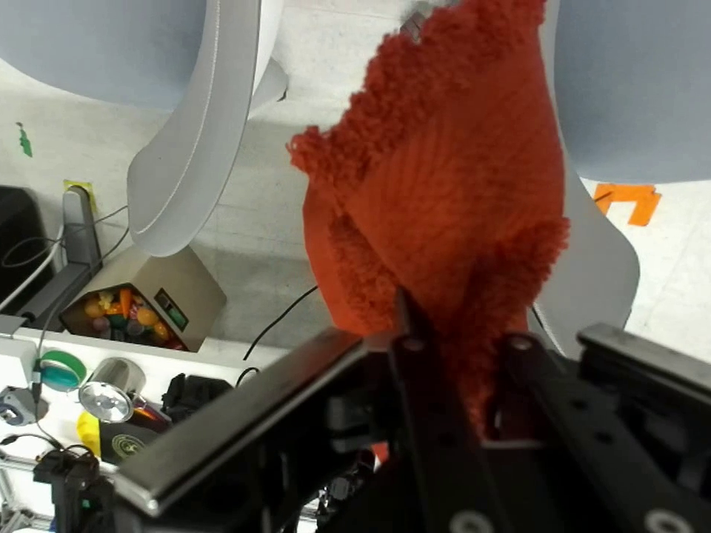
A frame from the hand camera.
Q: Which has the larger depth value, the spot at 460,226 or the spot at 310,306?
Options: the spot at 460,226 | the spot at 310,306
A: the spot at 310,306
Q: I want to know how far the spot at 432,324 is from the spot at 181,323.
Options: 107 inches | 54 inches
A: 54 inches
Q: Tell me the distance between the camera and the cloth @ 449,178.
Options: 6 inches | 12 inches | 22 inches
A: 6 inches
